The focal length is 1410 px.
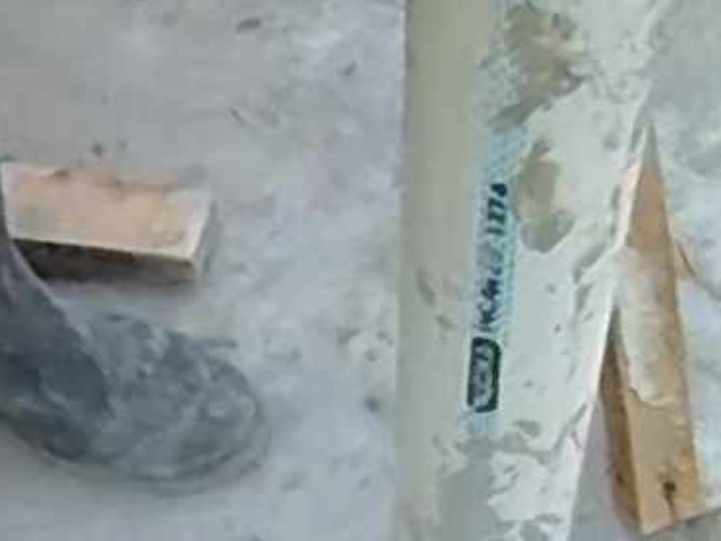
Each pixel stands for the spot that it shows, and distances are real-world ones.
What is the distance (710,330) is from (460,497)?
349 mm

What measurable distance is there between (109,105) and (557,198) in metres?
0.67

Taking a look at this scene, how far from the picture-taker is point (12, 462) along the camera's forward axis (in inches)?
32.22

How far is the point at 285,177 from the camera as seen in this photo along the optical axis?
958mm

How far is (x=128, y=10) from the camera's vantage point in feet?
3.63

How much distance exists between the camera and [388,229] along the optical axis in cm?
92.7

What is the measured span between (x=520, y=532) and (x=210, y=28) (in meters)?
0.64

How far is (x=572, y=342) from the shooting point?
0.47 m

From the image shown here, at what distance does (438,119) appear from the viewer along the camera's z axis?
0.41 meters

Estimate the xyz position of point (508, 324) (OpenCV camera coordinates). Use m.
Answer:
(0.048, 0.018, 0.455)

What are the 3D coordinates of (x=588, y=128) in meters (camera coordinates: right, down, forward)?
(0.064, -0.040, 0.391)

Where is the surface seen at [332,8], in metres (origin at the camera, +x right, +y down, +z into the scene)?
(-0.019, -0.201, 1.101)

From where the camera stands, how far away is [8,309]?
30.19 inches

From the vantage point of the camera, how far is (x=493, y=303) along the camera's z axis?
447mm

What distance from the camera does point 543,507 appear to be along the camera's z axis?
54.5 centimetres

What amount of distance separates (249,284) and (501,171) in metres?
0.51
